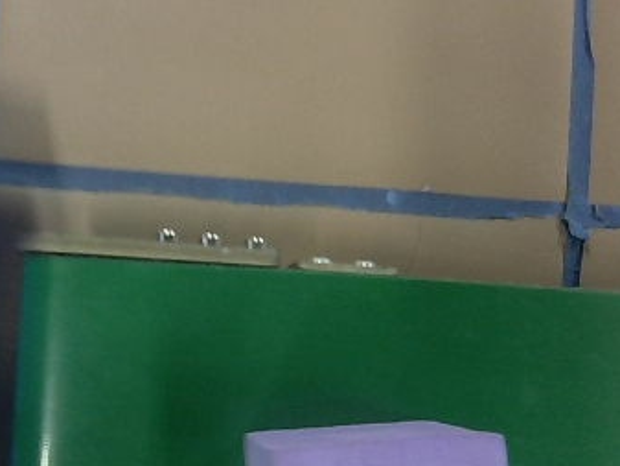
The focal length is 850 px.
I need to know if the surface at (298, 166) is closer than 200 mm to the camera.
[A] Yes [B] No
B
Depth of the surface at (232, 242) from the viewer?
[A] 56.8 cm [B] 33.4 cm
B
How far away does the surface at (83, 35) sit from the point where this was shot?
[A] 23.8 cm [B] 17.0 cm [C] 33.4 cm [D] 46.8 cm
C
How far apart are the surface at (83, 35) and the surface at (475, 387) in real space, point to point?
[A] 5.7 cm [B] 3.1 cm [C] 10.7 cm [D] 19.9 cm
D
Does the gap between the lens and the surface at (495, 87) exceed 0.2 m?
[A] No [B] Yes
B
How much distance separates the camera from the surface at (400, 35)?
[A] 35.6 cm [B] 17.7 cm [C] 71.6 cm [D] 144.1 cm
A
